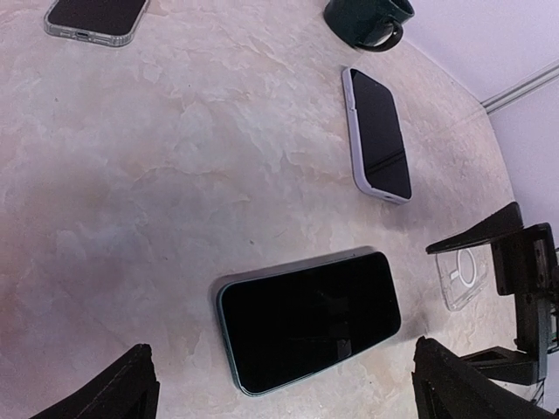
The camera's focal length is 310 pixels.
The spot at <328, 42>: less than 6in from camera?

no

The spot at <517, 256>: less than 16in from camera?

yes

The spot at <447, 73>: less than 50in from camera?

yes

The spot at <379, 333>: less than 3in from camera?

no

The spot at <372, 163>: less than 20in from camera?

yes

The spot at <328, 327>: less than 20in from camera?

yes

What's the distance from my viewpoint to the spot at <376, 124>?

11.6in

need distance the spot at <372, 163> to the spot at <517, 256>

6.0in

